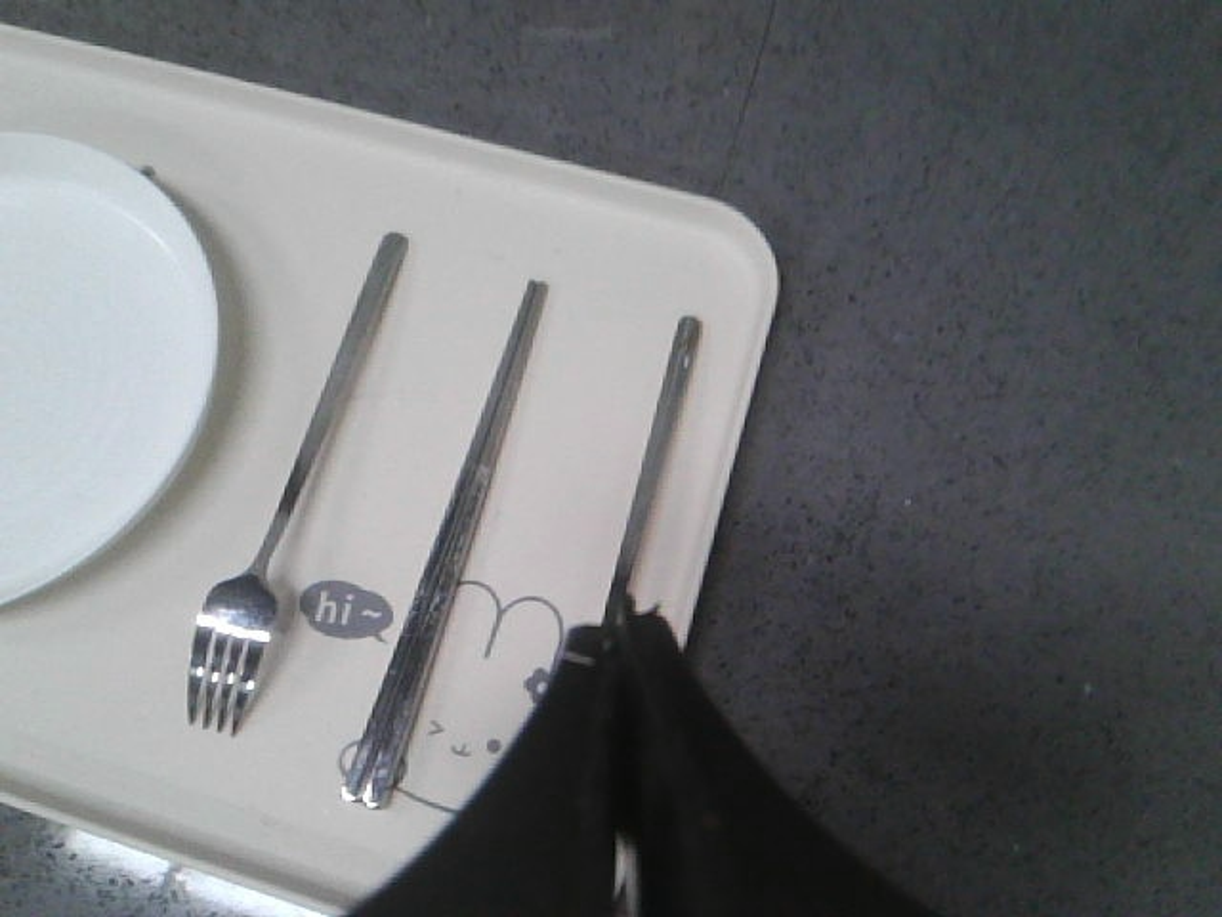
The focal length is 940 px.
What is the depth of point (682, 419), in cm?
34.1
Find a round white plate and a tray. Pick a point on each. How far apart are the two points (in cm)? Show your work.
Round white plate: at (107, 297), depth ≈ 35.2 cm
Tray: at (291, 186), depth ≈ 37.0 cm
Gap across the image ≈ 7.7 cm
Depth gap = 37.0 − 35.2 = 1.8 cm
Straight-line distance = √(gap across the image² + depth gap²) = √(7.7² + 1.8²) = 7.9 cm
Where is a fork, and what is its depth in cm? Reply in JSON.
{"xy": [235, 621], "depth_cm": 30.3}
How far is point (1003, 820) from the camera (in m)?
0.30
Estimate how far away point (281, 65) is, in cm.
39.1
